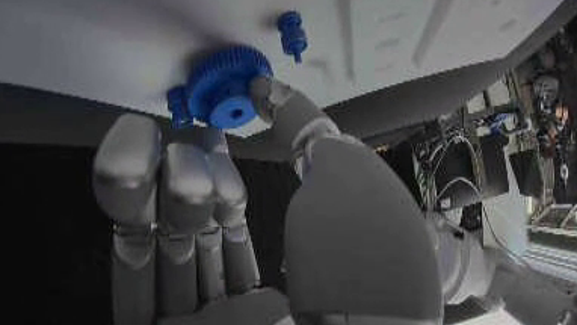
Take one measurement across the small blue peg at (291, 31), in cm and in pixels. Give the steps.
Real size ≈ 2.3 cm
Edges: (287, 13), (299, 62)
Size in the image = √((299 - 287)² + (62 - 13)²) = 50 px
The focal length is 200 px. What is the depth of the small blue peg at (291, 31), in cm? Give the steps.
Depth = focal length · real size / size in the image = 200 · 2.3 / 50 = 9.2 cm
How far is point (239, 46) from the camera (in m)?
0.114
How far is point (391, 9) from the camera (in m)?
0.086
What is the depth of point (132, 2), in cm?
6.6
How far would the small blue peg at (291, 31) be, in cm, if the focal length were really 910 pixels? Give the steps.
Depth = focal length · real size / size in the image = 910 · 2.3 / 50 = 41.9 cm
